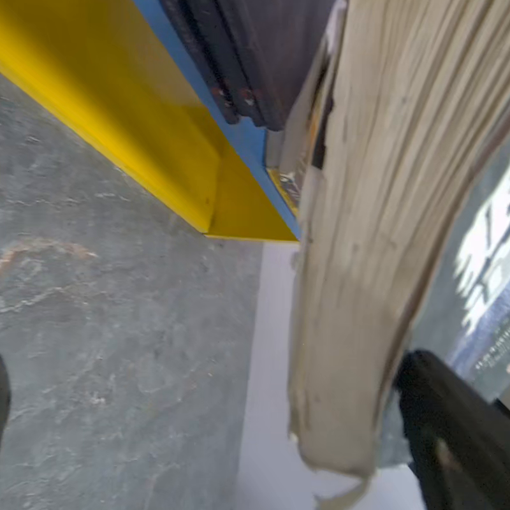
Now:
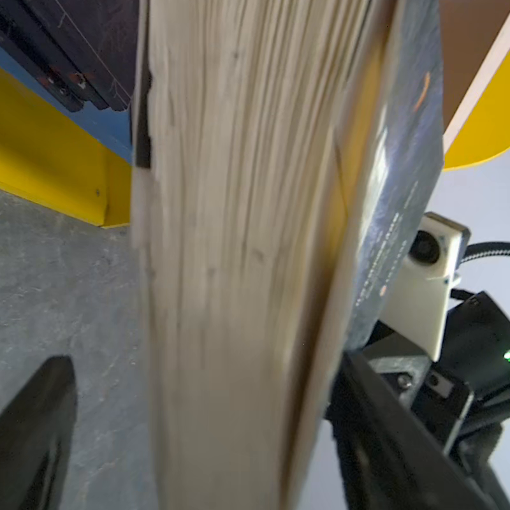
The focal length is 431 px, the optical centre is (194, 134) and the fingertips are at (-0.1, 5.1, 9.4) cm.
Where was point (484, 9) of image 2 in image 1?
out of view
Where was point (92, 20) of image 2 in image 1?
[272, 45]
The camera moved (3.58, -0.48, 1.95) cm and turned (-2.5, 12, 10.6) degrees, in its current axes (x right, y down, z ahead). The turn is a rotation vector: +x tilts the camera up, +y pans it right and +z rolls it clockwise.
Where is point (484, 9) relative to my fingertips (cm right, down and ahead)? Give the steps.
In image 1: out of view, so can't triangulate
Depth by eye ≈ 25.7 cm
Right of the camera ≈ 17.3 cm
Down from the camera ≈ -7.0 cm
Offset = (right, down, depth) - fingertips = (17.3, -7.0, 25.7) - (-0.1, 5.1, 9.4) = (17.4, -12.1, 16.3) cm
Between the fingers? no
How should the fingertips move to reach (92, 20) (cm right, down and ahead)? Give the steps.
In image 1: (272, 45)
Lens distortion: small
With the camera's turn undone = (272, 45) rotated by (2.5, -12, -10.6) degrees = (162, 22)
Parallax in x = 162 - 92 = 70 px
Pixels from centre = 162 - 194 = -32 px
Depth = (focal length × move right - pixels from centre × move ahead) / parallax = (431 × 3.58 - (-32) × 1.95) / 70 = (1542.98 - (-62.4)) / 70 = 1605.38 / 70 = 22.9 cm
Right of the camera ≈ -5.4 cm
Down from the camera ≈ -5.7 cm
Offset = (right, down, depth) - fingertips = (-5.4, -5.7, 22.9) - (-0.1, 5.1, 9.4) = (-5.3, -10.8, 13.5) cm
Between the fingers? no
